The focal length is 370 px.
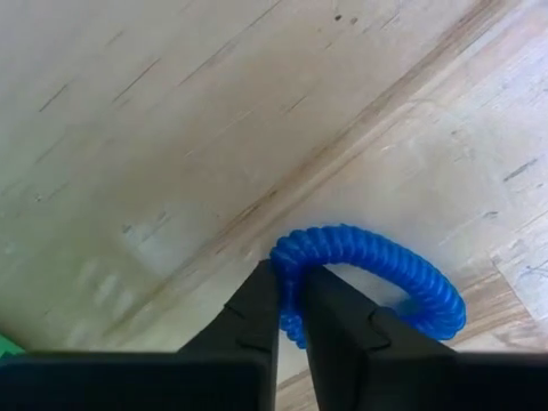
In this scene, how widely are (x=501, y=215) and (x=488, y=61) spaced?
40 millimetres

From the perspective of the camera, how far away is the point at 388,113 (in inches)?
3.45

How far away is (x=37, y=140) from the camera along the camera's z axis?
82 millimetres

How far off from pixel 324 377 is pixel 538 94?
0.267 ft

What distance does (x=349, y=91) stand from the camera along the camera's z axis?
85 millimetres

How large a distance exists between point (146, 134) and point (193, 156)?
0.012 metres

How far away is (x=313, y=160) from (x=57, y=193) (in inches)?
2.47

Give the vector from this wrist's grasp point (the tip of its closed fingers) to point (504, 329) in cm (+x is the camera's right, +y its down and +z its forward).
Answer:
(6.5, 1.8, 0.6)

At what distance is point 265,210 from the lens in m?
0.094

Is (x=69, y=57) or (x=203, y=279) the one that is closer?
(x=69, y=57)

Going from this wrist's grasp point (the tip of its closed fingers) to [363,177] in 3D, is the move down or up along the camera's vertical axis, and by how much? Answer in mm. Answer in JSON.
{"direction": "up", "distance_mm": 27}

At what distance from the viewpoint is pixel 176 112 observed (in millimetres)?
83

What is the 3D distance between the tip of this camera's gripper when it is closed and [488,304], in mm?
59

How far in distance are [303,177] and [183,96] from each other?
34 mm

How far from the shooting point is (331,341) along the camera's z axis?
0.074 m

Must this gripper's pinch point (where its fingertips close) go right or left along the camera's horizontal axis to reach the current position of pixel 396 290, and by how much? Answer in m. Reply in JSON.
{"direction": "right", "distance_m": 0.030}

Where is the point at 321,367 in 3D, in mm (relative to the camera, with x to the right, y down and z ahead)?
(10, 35, 81)

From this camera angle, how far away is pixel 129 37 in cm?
7.6

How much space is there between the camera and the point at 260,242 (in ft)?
0.319

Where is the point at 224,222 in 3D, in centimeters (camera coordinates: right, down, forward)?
(-1.3, 0.4, 9.4)

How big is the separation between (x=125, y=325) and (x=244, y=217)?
0.049m

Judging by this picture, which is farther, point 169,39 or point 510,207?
point 510,207

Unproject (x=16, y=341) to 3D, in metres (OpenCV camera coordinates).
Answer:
(-0.076, 0.040, 0.104)

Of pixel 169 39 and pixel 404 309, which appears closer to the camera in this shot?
pixel 169 39

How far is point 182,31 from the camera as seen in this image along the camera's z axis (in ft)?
0.252
